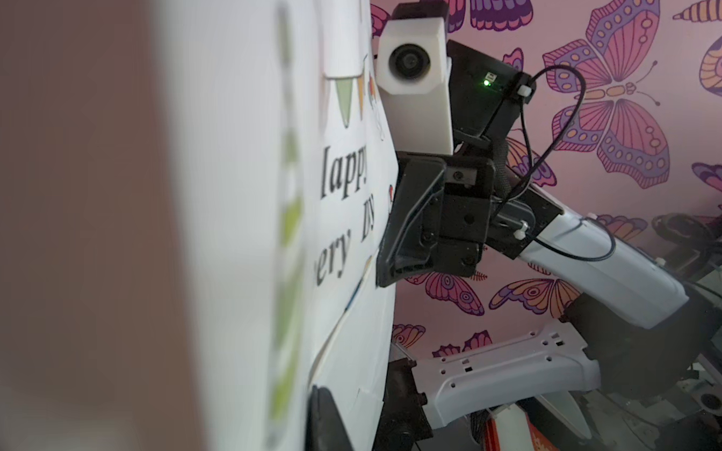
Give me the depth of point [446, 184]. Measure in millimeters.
230 mm
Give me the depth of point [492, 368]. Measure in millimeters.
472 mm
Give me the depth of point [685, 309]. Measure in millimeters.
408 mm
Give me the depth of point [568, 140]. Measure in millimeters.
645 mm
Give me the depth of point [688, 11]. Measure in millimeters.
573 mm
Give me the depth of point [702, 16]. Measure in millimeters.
573 mm
